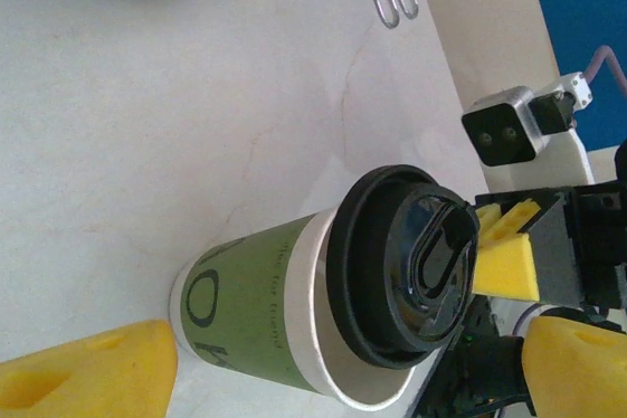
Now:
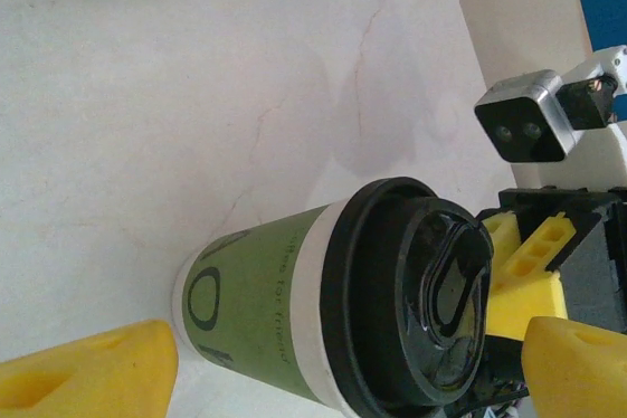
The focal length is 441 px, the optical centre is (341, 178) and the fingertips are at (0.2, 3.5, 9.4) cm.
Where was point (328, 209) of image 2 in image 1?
[318, 214]
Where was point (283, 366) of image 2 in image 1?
[275, 352]
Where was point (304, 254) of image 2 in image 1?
[296, 250]
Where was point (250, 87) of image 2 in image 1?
[246, 113]
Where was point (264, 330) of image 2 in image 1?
[258, 321]
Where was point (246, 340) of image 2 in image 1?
[241, 332]
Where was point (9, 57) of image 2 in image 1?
[36, 80]
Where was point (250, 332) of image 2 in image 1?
[245, 324]
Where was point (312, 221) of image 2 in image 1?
[304, 224]
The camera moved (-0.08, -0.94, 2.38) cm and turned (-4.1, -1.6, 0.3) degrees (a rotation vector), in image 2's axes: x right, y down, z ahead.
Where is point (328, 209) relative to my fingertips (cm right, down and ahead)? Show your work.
Match in image 1: (318, 214)
Lens distortion: small
Corrected for the turn = (318, 214) rotated by (4.1, 1.6, -0.3) degrees = (330, 182)
Parallax in y = 182 - 209 = -27 px
Pixels from centre = 182 - 178 = 4 px
Depth = (focal length * move down - pixels from centre * move ahead) / parallax = (441 * (-0.94) - 4 * 2.38) / (-27) = (-414.54 - 9.52) / (-27) = -424.06 / (-27) = 15.7 cm
Right of the camera = (x - centre x) * depth / focal length = (328 - 341) * 15.7 / 441 = -0.5 cm
Down from the camera = (y - centre y) * depth / focal length = (209 - 178) * 15.7 / 441 = 1.1 cm
From the fingertips = (right, down, depth) - fingertips = (-0.5, 1.1, 15.7) - (0.2, 3.5, 9.4) = (-0.7, -2.4, 6.3) cm
If I closed now, would that point be between the fingertips? no
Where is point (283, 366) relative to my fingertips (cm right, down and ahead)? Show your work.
Match in image 1: (275, 352)
Lens distortion: small
Corrected for the turn = (275, 352) rotated by (4.1, 1.6, -0.3) degrees = (290, 316)
Parallax in y = 316 - 366 = -50 px
Pixels from centre = 316 - 178 = 138 px
Depth = (focal length * move down - pixels from centre * move ahead) / parallax = (441 * (-0.94) - 138 * 2.38) / (-50) = (-414.54 - 328.44) / (-50) = -742.98 / (-50) = 14.9 cm
Right of the camera = (x - centre x) * depth / focal length = (283 - 341) * 14.9 / 441 = -2.0 cm
Down from the camera = (y - centre y) * depth / focal length = (366 - 178) * 14.9 / 441 = 6.4 cm
From the fingertips = (right, down, depth) - fingertips = (-2.0, 6.4, 14.9) - (0.2, 3.5, 9.4) = (-2.2, 2.9, 5.5) cm
If I closed now, would that point be between the fingertips? no
